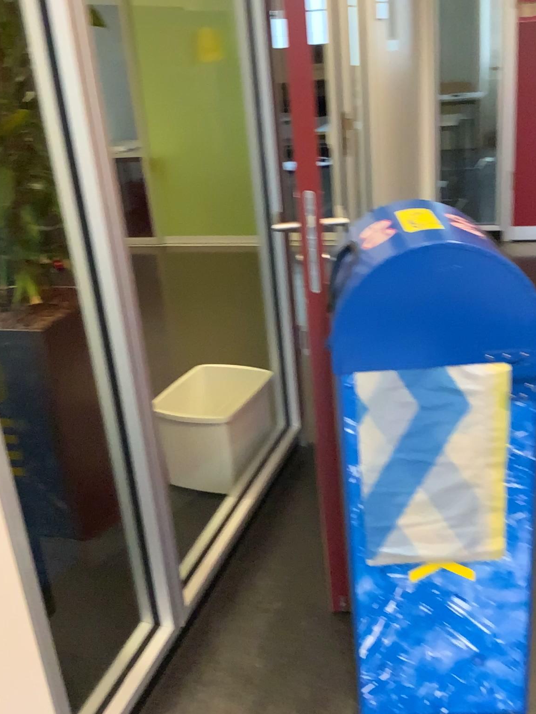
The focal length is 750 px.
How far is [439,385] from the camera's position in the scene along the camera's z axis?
1358 millimetres

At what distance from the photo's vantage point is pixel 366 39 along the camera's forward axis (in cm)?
338

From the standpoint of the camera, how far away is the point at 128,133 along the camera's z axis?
212 cm

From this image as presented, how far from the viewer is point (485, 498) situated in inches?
56.5

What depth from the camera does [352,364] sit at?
4.43ft

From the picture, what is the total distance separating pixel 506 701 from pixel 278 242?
1517 millimetres

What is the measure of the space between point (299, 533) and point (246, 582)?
0.27m

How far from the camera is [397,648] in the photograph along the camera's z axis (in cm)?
160

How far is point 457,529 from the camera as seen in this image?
4.82 feet

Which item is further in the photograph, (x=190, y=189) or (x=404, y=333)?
(x=190, y=189)

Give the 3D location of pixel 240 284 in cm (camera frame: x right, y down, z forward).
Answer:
(-10, -25, 256)

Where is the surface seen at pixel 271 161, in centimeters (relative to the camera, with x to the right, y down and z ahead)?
(1, -63, 241)

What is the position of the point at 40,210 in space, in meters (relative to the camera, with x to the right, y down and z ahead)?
(-0.65, -0.41, 2.10)

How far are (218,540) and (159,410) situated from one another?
52cm

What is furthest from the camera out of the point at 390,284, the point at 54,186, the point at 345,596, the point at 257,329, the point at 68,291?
the point at 257,329

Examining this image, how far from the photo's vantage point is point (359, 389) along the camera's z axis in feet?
4.50

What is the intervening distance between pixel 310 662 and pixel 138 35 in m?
1.73

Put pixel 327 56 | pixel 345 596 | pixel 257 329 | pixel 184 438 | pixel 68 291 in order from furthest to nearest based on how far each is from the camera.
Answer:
pixel 327 56, pixel 257 329, pixel 184 438, pixel 68 291, pixel 345 596

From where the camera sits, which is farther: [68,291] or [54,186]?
[68,291]

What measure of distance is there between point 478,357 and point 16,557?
2.86 feet

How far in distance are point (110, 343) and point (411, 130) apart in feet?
10.6

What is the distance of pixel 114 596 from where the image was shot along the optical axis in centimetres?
217

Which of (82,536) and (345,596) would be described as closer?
(345,596)
